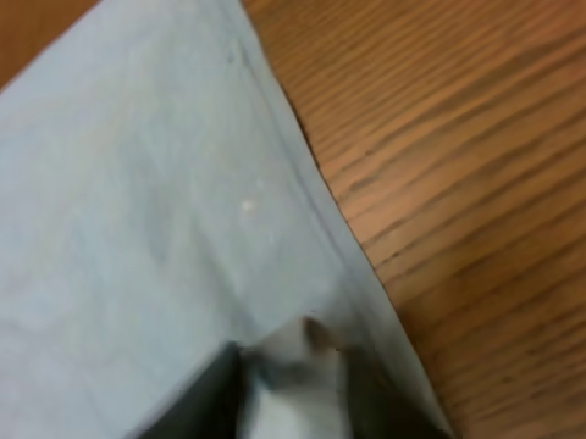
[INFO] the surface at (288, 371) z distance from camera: 0.17 meters.
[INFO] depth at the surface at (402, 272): 0.16 meters.
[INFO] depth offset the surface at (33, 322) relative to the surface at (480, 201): 0.06 meters.
